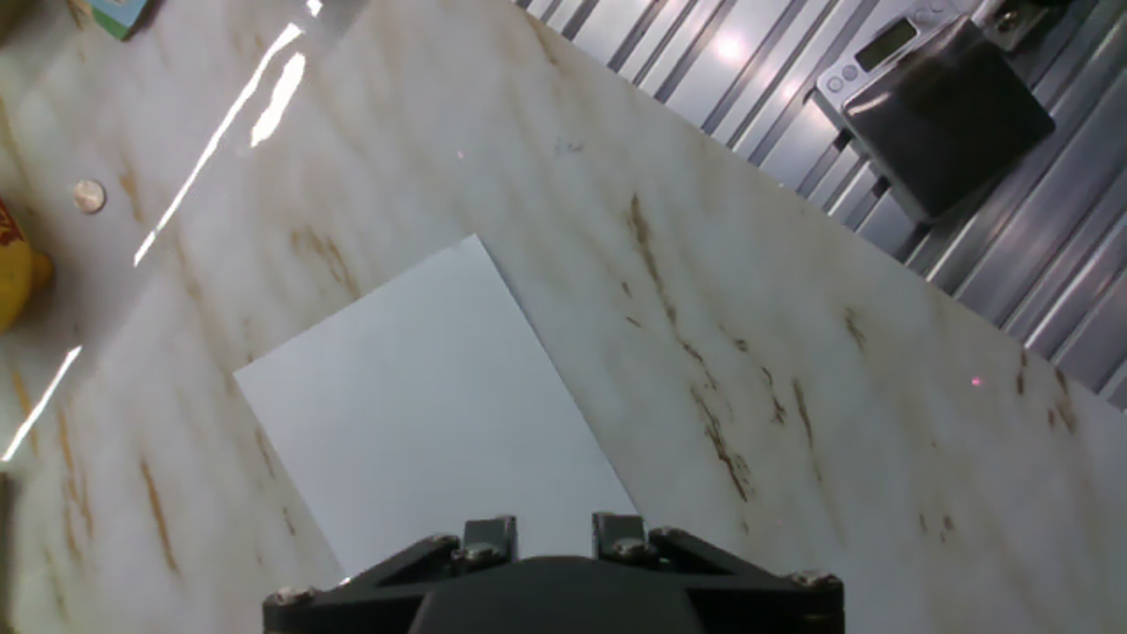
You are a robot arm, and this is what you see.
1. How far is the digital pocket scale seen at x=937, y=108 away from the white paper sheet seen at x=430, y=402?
Around 0.400 m.
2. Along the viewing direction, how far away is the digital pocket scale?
The camera is 0.525 m from the digital pocket scale.
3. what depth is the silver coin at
0.594 m or so.
